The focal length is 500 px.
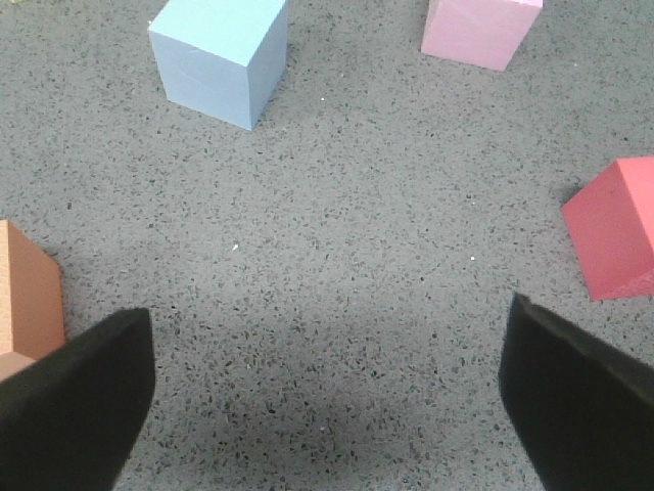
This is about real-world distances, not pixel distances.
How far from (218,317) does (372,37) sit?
0.762ft

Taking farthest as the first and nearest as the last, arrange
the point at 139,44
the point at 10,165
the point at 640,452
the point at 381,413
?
the point at 139,44
the point at 10,165
the point at 381,413
the point at 640,452

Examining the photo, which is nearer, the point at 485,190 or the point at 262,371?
the point at 262,371

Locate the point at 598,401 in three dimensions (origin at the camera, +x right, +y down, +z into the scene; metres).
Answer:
(0.039, 0.026, 0.074)

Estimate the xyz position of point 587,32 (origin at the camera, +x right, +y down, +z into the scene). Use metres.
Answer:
(0.203, -0.149, 0.395)

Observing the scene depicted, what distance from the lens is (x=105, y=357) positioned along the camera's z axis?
8.1 cm

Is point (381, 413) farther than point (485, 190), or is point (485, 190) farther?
point (485, 190)

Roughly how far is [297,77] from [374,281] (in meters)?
0.156

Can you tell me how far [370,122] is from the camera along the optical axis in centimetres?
33.9

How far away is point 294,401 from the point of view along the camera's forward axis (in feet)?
0.852

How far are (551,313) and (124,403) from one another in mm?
77

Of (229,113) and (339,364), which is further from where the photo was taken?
(229,113)

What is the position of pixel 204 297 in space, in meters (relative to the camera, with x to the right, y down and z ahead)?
(-0.068, 0.041, 0.278)

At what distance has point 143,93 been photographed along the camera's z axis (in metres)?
0.332

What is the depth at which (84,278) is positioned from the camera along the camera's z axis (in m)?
0.276

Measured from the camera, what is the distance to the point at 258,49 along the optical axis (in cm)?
28.2

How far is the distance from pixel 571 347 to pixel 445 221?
23.7 cm

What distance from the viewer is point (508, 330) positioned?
9.9 centimetres

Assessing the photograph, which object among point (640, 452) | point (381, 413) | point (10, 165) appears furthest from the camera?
point (10, 165)

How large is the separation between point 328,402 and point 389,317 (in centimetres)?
5.7

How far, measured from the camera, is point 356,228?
305 millimetres

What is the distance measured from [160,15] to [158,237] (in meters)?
0.124

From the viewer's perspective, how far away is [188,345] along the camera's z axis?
0.874 feet
